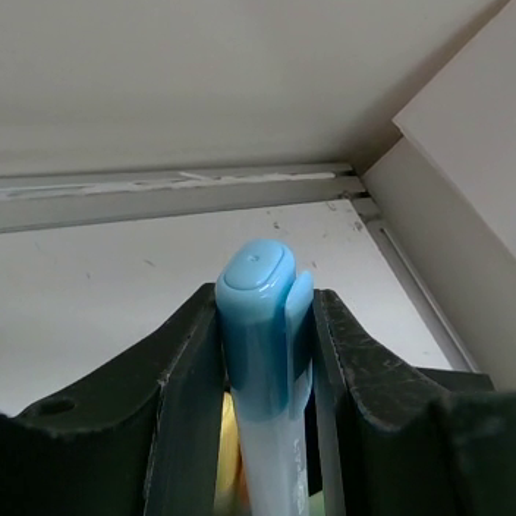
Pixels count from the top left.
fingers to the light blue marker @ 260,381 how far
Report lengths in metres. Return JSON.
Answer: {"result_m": 0.025}
